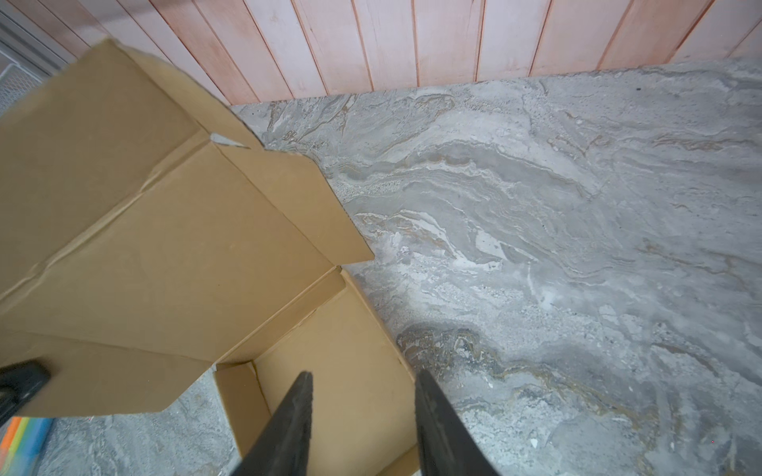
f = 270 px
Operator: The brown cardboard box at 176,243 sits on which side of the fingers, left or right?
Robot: Left
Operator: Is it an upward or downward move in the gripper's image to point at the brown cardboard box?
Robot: Up
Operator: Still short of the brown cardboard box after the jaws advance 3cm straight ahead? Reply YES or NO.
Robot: YES
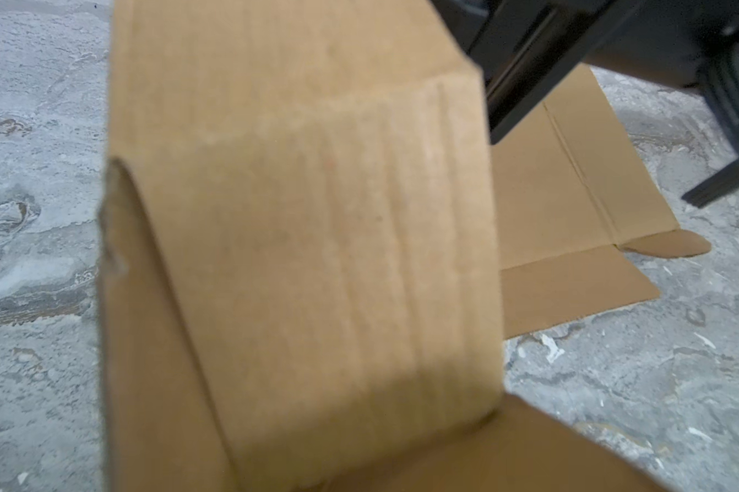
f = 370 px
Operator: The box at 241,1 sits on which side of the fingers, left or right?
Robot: Left
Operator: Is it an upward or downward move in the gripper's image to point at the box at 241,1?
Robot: Up
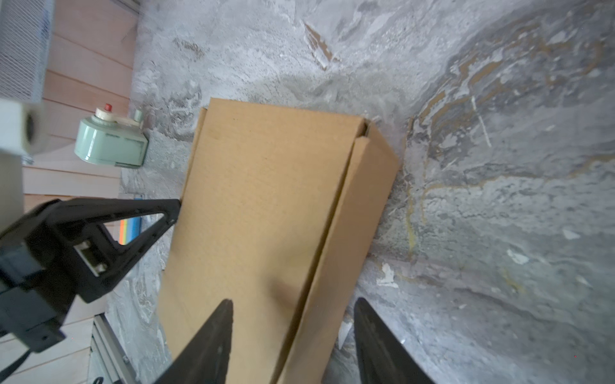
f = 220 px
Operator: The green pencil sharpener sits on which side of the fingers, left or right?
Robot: Left
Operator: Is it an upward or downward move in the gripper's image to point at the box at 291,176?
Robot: Up
